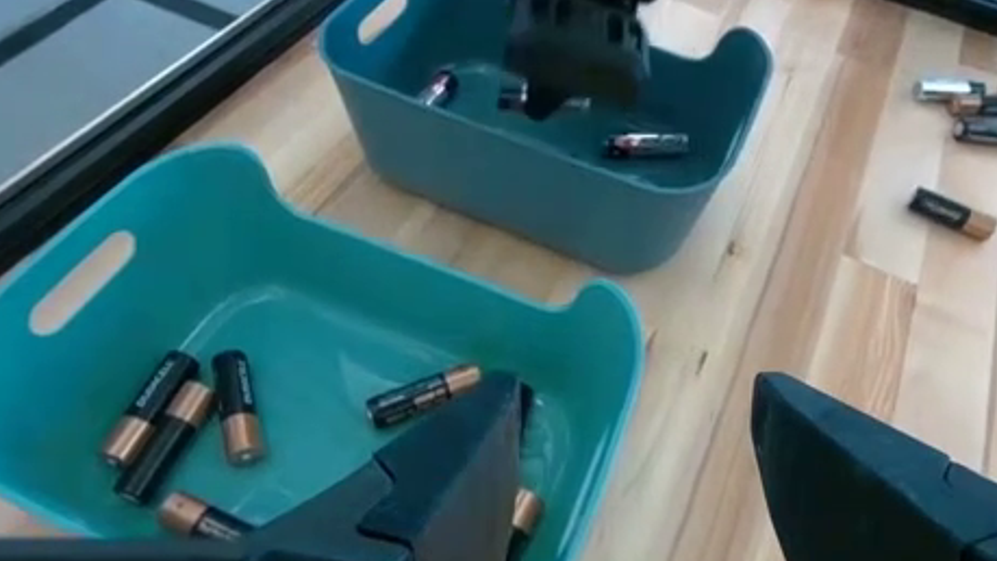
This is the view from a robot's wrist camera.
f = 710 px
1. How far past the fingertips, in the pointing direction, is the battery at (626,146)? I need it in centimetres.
31.3 cm
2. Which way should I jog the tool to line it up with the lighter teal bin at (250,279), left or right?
left
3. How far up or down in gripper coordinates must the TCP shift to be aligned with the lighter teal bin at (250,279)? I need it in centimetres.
down 5.1 cm
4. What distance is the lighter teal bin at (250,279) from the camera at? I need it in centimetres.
32.1 cm
